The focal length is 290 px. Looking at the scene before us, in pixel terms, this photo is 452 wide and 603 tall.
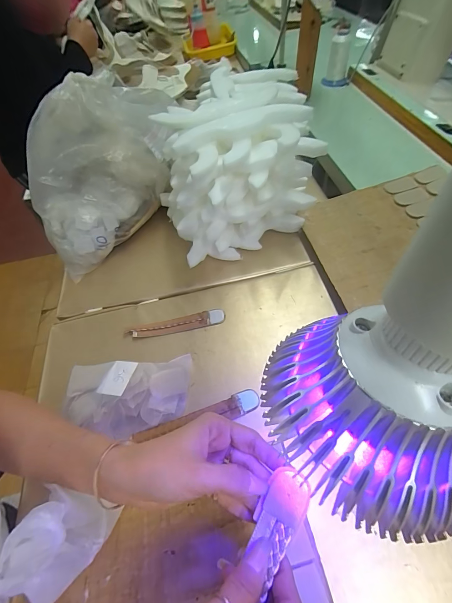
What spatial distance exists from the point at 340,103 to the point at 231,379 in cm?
86.6

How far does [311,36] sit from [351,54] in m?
0.180

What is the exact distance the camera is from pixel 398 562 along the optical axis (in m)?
0.275

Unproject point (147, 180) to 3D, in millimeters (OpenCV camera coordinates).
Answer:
(-142, -218, 526)

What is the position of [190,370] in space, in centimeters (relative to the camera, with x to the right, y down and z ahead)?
(-4.8, 9.4, 39.8)

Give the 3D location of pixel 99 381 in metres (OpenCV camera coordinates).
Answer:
(-0.160, 0.102, 0.371)

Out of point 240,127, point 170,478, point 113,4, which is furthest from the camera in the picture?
point 113,4

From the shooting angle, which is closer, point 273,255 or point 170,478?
point 170,478

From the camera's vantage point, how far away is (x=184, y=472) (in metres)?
0.213

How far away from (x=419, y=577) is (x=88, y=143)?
66.3cm

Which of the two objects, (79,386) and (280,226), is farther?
(280,226)

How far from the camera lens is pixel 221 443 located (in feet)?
0.824

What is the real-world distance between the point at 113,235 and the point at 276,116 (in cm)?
32.8

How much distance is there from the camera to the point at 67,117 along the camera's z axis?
42.4 centimetres

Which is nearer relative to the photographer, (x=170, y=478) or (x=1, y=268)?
(x=170, y=478)

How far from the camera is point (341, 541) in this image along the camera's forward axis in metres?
0.286

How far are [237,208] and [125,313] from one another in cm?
24.3

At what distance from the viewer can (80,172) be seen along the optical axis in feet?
1.585

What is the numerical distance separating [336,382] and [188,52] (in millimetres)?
1173

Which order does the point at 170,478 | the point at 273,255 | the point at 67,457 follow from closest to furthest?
the point at 170,478
the point at 67,457
the point at 273,255

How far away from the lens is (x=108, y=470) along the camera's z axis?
226 mm

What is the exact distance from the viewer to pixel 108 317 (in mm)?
463

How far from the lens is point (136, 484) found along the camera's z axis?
0.709ft
